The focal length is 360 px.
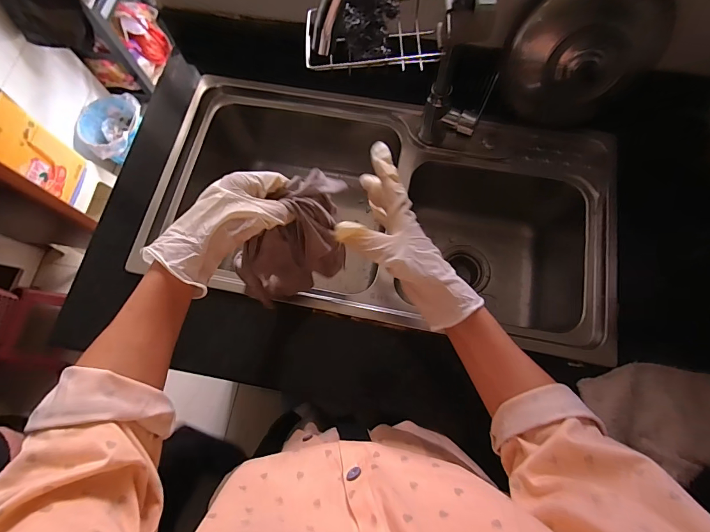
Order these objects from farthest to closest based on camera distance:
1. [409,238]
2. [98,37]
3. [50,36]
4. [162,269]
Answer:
[98,37]
[50,36]
[409,238]
[162,269]

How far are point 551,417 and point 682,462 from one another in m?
0.296

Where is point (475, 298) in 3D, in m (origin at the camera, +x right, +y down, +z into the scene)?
(0.118, 0.032, 0.353)

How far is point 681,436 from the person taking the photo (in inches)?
18.66

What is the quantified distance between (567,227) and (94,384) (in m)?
0.683

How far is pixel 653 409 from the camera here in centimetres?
49.0

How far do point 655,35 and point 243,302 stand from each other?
716 millimetres

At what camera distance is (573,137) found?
617mm

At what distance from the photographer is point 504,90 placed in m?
0.594

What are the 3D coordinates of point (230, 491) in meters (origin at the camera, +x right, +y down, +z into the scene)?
(-0.100, 0.182, 0.290)

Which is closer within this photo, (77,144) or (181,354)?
(181,354)

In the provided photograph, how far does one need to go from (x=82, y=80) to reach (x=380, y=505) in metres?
1.725

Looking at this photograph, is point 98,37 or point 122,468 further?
point 98,37

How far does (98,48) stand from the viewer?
1.310 m

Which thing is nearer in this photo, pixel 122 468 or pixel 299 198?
pixel 122 468

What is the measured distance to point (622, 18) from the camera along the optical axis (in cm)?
50.2

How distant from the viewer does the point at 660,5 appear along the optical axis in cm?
48.8

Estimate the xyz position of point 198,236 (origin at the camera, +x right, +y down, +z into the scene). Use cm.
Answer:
(-13.9, -2.6, 31.9)

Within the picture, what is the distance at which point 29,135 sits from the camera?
107.7cm

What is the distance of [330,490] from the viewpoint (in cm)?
29.1

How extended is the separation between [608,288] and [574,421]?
1.076 ft

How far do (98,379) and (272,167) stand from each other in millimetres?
699

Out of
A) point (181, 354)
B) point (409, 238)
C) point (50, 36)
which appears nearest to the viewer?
point (409, 238)
